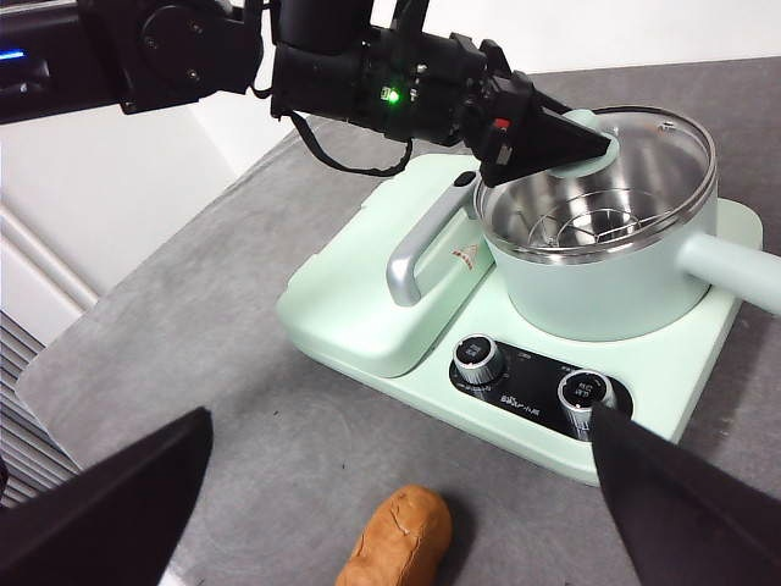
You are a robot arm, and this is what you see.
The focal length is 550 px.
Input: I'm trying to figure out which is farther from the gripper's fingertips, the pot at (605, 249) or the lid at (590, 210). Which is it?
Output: The lid
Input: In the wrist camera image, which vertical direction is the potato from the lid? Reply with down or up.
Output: Down
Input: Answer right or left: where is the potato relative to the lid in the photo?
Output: Left
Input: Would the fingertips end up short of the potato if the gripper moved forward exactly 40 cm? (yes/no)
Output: No
